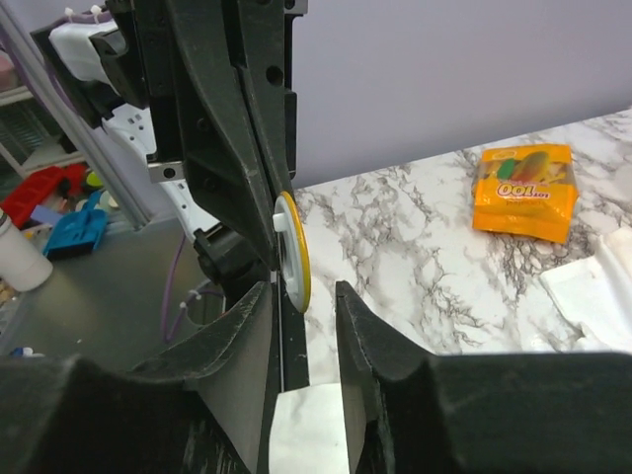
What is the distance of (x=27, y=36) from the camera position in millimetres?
593

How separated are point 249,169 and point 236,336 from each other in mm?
80

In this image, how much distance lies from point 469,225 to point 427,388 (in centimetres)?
62.7

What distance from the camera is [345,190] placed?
0.761 metres

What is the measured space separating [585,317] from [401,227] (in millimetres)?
285

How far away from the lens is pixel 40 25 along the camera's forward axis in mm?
591

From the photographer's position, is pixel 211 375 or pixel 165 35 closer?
pixel 211 375

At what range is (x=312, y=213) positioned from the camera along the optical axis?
72.9 centimetres

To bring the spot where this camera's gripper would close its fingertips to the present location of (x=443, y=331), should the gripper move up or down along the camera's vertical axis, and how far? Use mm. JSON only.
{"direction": "down", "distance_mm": 99}

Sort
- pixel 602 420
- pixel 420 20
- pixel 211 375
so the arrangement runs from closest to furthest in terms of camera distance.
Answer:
pixel 602 420 → pixel 211 375 → pixel 420 20

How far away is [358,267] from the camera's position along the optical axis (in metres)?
0.608

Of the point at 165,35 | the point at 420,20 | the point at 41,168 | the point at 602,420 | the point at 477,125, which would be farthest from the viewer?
the point at 41,168

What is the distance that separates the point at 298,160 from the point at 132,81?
52.4 cm

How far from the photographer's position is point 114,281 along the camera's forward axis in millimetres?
712

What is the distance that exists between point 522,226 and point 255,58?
51.1 centimetres

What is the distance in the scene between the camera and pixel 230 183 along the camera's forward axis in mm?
177

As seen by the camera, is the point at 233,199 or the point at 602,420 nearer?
the point at 602,420

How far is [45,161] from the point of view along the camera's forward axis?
222.7 centimetres

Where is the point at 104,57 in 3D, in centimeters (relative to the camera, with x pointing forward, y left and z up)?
(29.4, 16.4, 13.9)

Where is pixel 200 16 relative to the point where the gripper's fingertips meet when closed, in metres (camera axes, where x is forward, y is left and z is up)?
(0.005, 0.041, 0.109)

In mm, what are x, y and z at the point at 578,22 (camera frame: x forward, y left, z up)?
(668, -453, 378)

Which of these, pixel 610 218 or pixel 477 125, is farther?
pixel 477 125

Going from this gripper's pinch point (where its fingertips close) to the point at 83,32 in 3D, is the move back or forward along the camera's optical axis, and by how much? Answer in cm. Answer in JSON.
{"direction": "forward", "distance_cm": 21.4}

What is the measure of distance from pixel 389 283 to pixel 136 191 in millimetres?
549

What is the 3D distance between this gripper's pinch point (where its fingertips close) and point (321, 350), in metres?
0.391

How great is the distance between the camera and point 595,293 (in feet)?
1.579

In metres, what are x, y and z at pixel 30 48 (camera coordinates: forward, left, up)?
(0.596, 0.449, 0.296)
